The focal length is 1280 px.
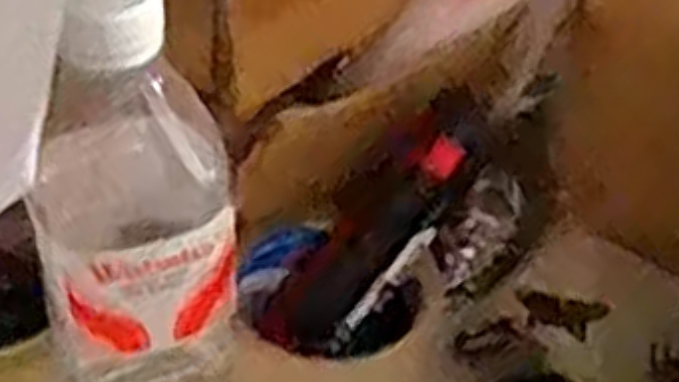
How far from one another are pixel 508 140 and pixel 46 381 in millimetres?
221

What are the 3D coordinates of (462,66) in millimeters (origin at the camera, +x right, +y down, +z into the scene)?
(50, -51, 527)

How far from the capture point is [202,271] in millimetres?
399

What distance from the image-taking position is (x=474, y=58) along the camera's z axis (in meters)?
0.527

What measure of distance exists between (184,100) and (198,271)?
54 millimetres

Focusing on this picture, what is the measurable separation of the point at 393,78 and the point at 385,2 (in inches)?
1.32

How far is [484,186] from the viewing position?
1.848 ft

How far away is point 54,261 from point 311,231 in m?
0.161

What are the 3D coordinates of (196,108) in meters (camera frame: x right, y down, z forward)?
(-0.046, -0.026, 0.405)

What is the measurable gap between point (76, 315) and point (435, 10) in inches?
7.61

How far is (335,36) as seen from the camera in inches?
18.92

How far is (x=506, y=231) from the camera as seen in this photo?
0.570 metres

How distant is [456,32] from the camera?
0.512 metres

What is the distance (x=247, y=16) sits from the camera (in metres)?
0.429

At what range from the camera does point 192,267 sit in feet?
1.294

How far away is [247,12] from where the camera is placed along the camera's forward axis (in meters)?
0.428

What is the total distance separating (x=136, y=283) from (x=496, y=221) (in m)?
0.223

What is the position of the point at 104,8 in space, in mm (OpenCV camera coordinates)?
(-65, -50, 350)
